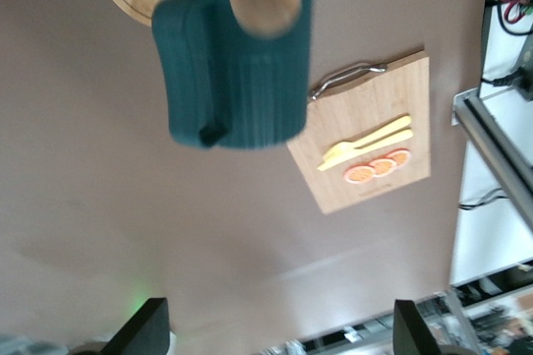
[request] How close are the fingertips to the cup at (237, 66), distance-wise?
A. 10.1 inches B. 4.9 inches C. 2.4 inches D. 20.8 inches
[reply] B.
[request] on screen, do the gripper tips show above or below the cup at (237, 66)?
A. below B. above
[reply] A.
